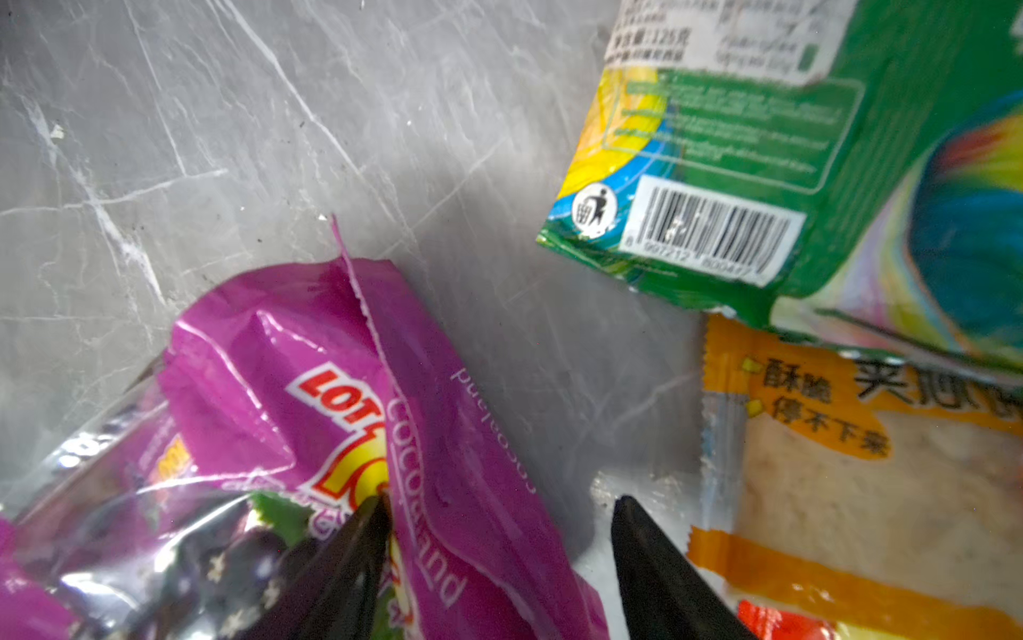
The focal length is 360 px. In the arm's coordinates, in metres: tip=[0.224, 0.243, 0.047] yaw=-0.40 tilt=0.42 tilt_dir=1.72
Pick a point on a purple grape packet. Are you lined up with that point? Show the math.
Purple grape packet: pixel (332, 415)
Where the gripper would land: (518, 448)
Error right in the picture ≈ -0.037 m
Error up in the picture ≈ 0.028 m
Picture right, in the arm's axes = (cos(yaw), sin(yaw)) = (cos(-0.40), sin(-0.40)) = (0.921, -0.389)
Picture up, in the arm's axes = (-sin(yaw), cos(yaw)) = (0.389, 0.921)
Move = error right * picture right + error up * picture up = -0.037 * (0.921, -0.389) + 0.028 * (0.389, 0.921) = (-0.023, 0.040) m
New position = tip + move = (0.224, 0.243) + (-0.023, 0.040) = (0.201, 0.283) m
Length of the move = sqrt((-0.023)^2 + 0.040^2) = 0.046 m
Lined up (within 0.02 m)? 0.046 >= 0.02, so no
